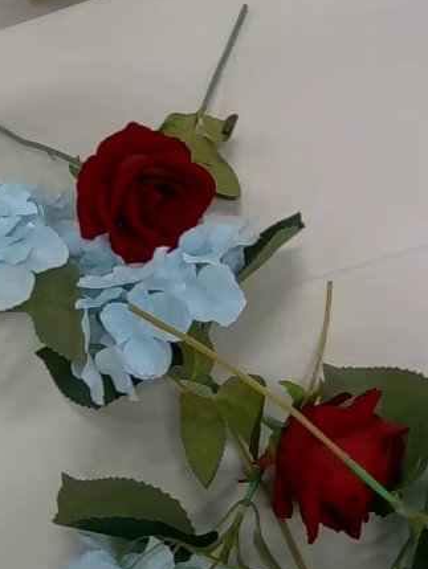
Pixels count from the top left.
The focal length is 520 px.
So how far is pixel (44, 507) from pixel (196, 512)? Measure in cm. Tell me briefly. The Euclidean distance from pixel (44, 507) to pixel (196, 512) measures 10.3 cm.
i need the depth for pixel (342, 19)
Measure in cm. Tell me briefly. Seen from the camera, pixel (342, 19) lies at a depth of 53.4 cm.
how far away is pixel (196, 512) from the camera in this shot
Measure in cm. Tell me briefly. Relative to the camera, pixel (196, 512) sits at a depth of 32.9 cm.
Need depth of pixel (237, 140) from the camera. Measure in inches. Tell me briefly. The range from the camera to pixel (237, 140) is 18.6 in.
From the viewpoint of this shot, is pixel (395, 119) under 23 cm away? no
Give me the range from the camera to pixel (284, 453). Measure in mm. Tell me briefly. The distance from the camera to pixel (284, 453) is 286 mm.
